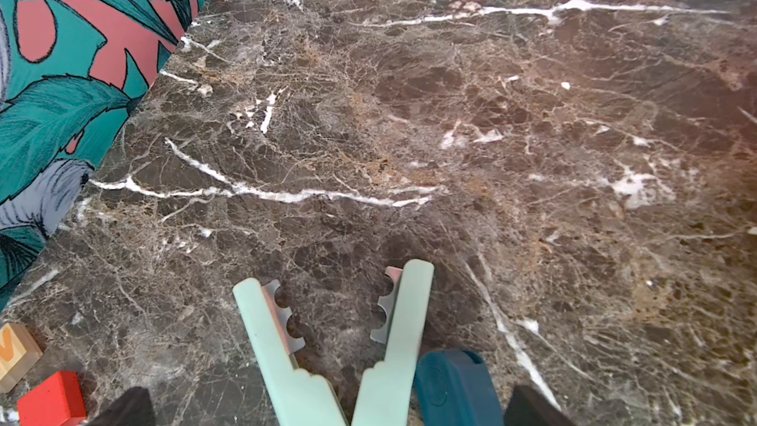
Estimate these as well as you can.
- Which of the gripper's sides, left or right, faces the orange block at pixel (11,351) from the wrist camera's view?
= left
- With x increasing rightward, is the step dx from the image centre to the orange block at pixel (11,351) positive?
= no
